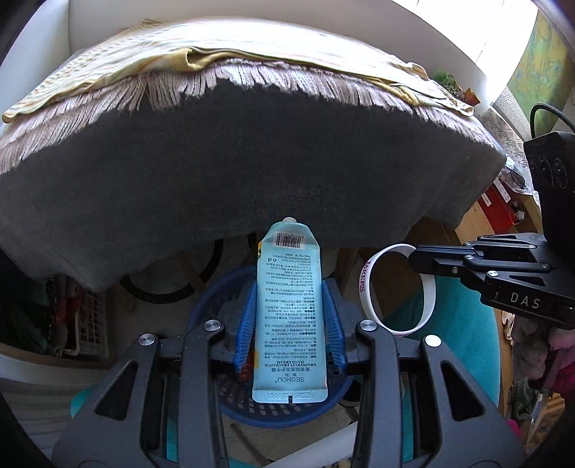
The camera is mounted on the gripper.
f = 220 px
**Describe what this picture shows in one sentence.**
A gripper with blue fingertips holds a light blue tube above a round blue basket, while another black gripper on the right holds a white ring-shaped object, with dark fringed fabric and a striped cloth at the top.

**Please compare the blue perforated basket at x=283, y=413 and the light blue hand cream tube at x=289, y=317 and say which is nearer to the camera.**
the light blue hand cream tube

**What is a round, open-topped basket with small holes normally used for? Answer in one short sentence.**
It is normally used for holding and storing small items.

